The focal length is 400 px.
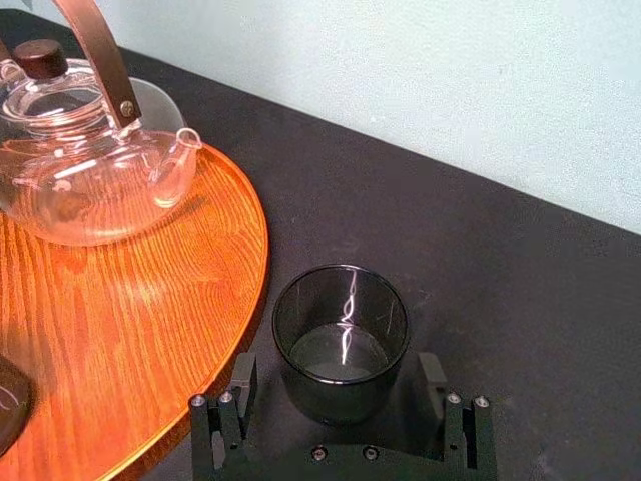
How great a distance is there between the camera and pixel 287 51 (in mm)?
382

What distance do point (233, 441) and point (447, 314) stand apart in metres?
0.163

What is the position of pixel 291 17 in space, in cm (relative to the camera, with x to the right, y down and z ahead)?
(-2.8, -20.8, 35.5)

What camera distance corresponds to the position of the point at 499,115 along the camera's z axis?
30.7cm

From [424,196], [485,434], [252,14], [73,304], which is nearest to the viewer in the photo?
[485,434]

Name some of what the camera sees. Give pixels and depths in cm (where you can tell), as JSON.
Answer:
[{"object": "tray", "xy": [151, 332], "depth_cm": 24.5}, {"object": "glass", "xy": [341, 342]}]

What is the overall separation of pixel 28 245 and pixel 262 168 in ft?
0.632

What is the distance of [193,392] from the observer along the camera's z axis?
0.219m

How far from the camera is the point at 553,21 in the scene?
0.817ft

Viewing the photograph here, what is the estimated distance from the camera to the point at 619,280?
27.2 centimetres

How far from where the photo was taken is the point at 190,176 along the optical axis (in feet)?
0.893

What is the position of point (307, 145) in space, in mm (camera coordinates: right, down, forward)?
(-14, -98, 381)

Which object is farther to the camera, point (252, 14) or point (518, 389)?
point (252, 14)

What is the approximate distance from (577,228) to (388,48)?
0.209 meters

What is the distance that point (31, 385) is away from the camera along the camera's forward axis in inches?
8.77

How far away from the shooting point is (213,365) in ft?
0.754

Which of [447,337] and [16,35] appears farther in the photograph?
[16,35]

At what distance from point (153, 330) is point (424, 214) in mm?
215
